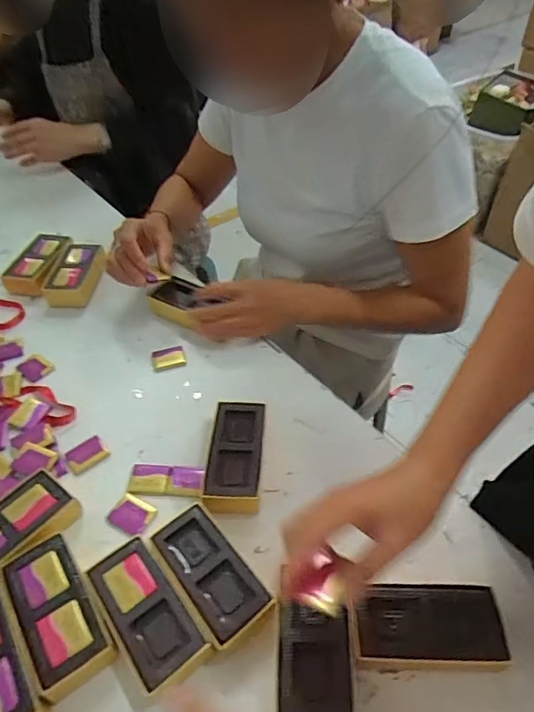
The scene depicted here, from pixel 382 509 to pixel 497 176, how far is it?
1892 mm

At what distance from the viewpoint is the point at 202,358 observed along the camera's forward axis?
633mm

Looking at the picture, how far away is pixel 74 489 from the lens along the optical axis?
50.7cm

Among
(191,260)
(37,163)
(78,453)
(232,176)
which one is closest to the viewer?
(78,453)

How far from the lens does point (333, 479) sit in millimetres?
510

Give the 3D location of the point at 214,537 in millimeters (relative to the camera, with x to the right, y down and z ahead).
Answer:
(-46, 160, 442)

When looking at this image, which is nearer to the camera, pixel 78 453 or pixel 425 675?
pixel 425 675

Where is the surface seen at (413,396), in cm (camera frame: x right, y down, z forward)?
(43.8, 12.0, 149.7)

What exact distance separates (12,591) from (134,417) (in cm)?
20.9

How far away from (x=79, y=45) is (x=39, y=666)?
104.9 cm

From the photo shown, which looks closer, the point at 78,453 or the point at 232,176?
the point at 78,453

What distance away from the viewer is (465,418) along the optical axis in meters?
0.367

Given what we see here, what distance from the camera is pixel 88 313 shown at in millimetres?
693

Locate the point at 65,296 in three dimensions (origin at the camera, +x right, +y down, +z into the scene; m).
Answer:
(-0.281, -0.083, 0.698)

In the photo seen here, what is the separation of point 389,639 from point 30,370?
0.498 m

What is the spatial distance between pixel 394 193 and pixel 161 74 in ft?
1.656

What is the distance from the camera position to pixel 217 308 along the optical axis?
0.614m

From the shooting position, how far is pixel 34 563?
1.403 ft

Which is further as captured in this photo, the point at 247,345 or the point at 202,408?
the point at 247,345

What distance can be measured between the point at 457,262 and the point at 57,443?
0.552m

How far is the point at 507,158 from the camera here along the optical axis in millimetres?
1813

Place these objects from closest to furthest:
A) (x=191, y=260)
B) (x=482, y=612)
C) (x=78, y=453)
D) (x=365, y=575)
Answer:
(x=365, y=575) < (x=482, y=612) < (x=78, y=453) < (x=191, y=260)

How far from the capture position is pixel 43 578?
1.371 ft
